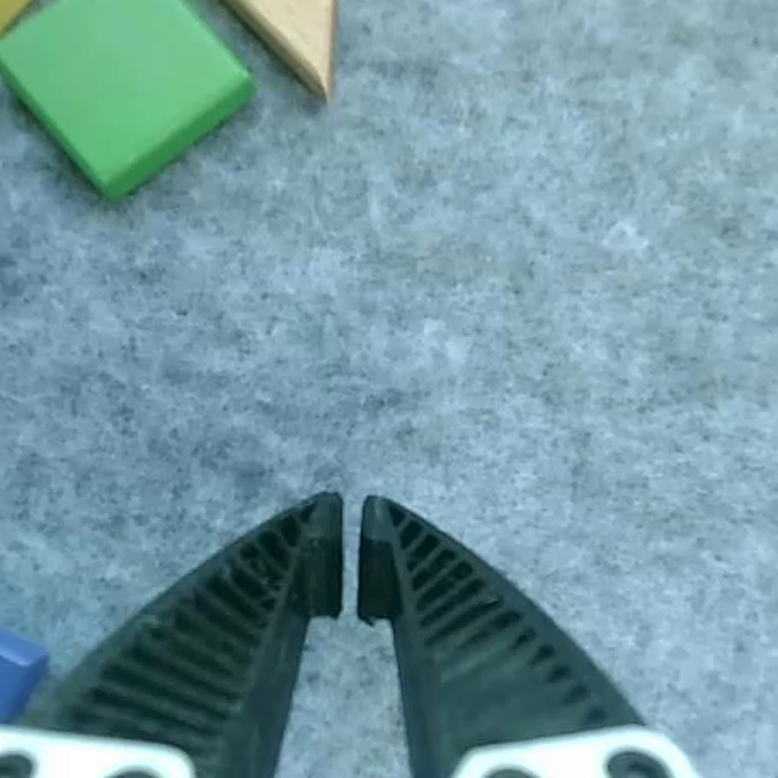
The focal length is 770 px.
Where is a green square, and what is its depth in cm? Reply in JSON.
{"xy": [118, 67], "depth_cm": 14.0}
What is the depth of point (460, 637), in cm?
9.3
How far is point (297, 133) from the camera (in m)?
0.149
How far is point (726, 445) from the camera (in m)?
0.145
